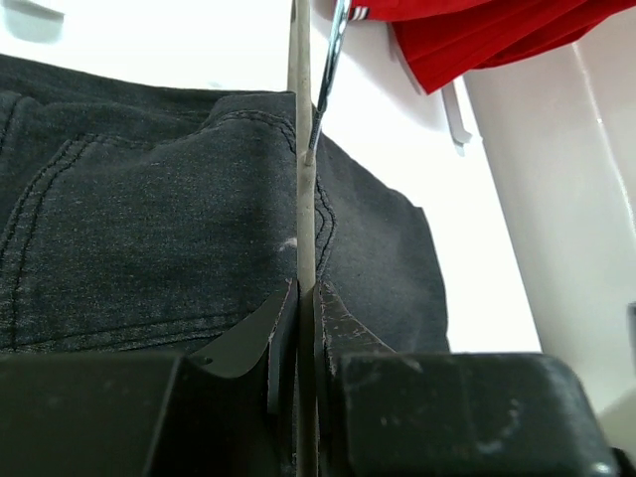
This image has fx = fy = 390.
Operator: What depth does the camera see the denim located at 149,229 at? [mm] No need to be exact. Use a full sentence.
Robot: The distance from the camera to the denim located at 149,229 is 170 mm.
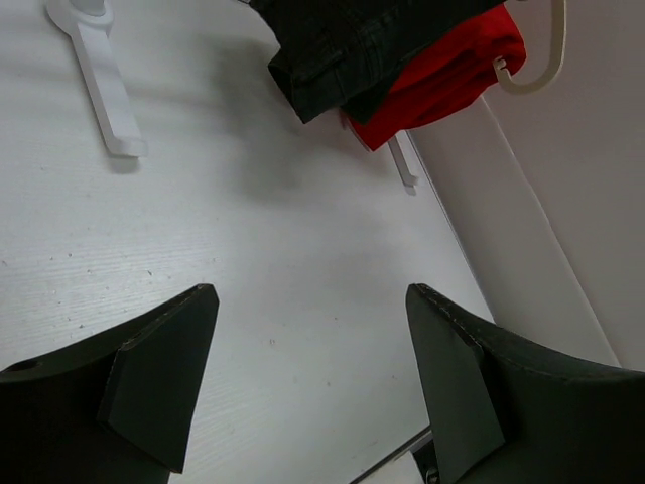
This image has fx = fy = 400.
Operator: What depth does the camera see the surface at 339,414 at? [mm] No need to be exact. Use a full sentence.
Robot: The distance from the camera to the surface at 339,414 is 427 mm.
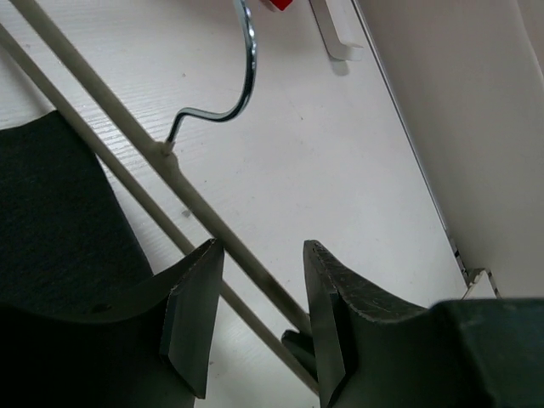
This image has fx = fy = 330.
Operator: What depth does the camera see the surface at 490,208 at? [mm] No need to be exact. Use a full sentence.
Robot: The distance from the camera to the surface at 490,208 is 471 mm.
